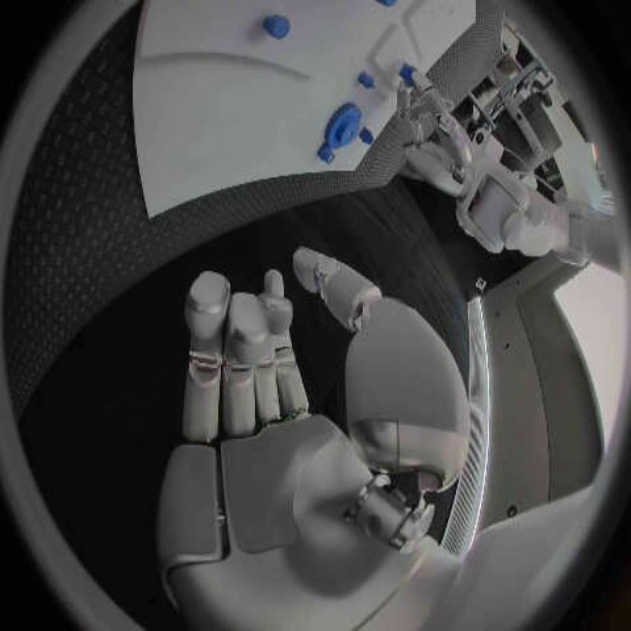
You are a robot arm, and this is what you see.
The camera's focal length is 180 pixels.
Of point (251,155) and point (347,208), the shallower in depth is point (251,155).
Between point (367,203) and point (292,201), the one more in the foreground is point (292,201).
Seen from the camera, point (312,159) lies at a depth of 229 mm.
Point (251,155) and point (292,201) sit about 152 mm from each other.
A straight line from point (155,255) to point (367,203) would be 1588 mm long.
